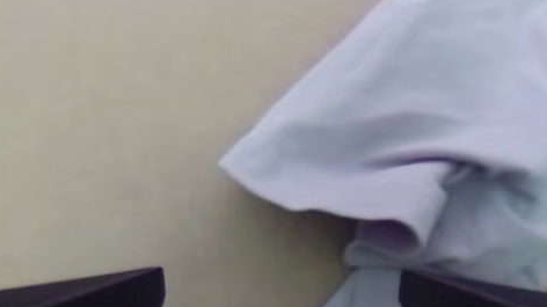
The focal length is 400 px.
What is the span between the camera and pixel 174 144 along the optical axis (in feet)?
0.64

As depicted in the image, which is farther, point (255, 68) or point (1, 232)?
point (255, 68)

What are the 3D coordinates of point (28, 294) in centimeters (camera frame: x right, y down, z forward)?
(-4.5, 2.5, 6.0)

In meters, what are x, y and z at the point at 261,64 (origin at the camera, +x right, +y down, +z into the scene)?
(-0.007, -0.050, 0.219)

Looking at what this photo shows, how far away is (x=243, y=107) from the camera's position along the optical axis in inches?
8.19

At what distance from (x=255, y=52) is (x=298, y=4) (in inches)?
1.90

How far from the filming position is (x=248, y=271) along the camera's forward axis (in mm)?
178

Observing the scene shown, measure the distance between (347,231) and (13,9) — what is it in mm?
253

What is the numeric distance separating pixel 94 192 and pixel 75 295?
0.423 ft

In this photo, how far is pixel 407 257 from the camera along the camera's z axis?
15.4 cm

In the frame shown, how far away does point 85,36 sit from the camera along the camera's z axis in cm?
21.3

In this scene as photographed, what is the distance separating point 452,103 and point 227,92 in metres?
0.11

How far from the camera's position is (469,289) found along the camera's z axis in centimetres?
7.3

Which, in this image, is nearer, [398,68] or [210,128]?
[398,68]

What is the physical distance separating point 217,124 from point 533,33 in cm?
18.2

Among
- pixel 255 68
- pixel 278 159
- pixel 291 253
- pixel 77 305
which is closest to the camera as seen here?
pixel 77 305

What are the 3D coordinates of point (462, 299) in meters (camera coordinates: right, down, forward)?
(0.040, 0.030, 0.073)

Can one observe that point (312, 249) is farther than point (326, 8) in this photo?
No

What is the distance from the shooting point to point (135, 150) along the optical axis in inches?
7.58

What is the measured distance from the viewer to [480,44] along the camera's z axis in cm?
18.4

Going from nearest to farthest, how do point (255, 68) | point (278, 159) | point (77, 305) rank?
point (77, 305)
point (278, 159)
point (255, 68)

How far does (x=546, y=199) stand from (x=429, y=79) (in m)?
0.08

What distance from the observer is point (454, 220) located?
0.15 m
